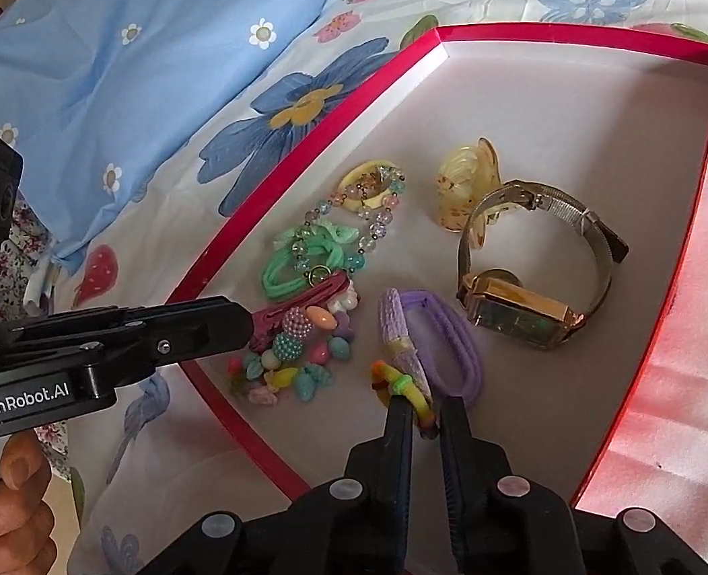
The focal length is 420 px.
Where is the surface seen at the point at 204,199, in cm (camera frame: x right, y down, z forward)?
(-15.3, -8.9, 39.7)

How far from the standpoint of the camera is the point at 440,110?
0.24 m

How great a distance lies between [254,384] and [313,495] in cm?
10.8

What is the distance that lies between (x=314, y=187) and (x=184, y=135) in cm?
41.2

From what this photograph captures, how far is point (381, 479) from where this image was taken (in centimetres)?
8.3

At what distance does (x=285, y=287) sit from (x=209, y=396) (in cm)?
6.5

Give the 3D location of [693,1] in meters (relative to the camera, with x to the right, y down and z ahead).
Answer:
(0.293, -0.271, 0.211)

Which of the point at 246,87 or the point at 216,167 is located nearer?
the point at 216,167

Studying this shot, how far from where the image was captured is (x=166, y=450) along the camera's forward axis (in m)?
0.19

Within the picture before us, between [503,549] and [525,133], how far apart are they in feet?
0.65

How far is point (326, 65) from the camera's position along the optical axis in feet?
1.55

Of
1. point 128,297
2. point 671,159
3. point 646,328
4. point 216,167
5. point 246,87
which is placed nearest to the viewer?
point 646,328

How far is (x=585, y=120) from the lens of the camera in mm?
181

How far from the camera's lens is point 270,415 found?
0.17 m

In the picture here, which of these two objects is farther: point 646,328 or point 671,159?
point 671,159

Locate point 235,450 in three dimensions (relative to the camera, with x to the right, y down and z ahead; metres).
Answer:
(-0.053, 0.069, 0.164)

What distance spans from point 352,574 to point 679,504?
0.09 meters

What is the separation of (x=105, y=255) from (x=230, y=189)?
19.0 cm

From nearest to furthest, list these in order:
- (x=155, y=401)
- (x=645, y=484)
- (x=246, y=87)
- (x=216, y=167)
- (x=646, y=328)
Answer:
(x=645, y=484)
(x=646, y=328)
(x=155, y=401)
(x=216, y=167)
(x=246, y=87)

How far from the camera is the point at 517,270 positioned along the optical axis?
0.497ft

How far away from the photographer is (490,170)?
0.15 metres

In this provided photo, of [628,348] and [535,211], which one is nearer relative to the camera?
[628,348]

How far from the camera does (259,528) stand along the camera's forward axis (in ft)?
0.23
